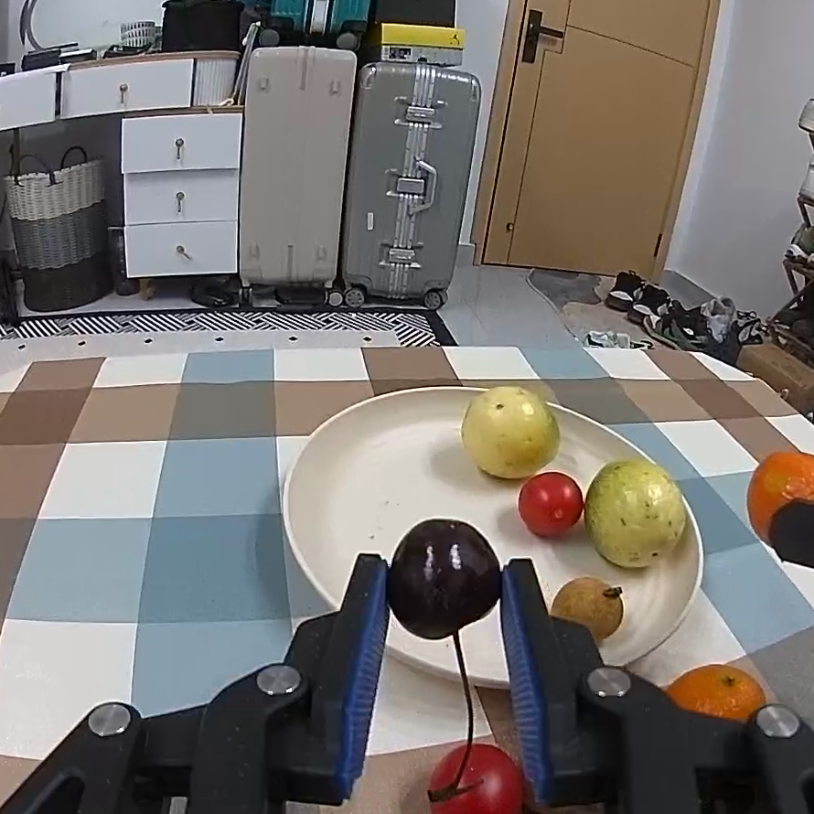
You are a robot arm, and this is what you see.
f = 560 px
Would getting the red cherry tomato seen at 549,503 to the small orange seen at 782,478 involve moving it closer to the camera or farther from the camera?
closer
Moving the small brown fruit seen at 589,603 horizontally to reach the small orange seen at 782,478: right or left?
right
When the red cherry tomato seen at 549,503 is moved to the small orange seen at 782,478, does it go right or left in the photo?
right
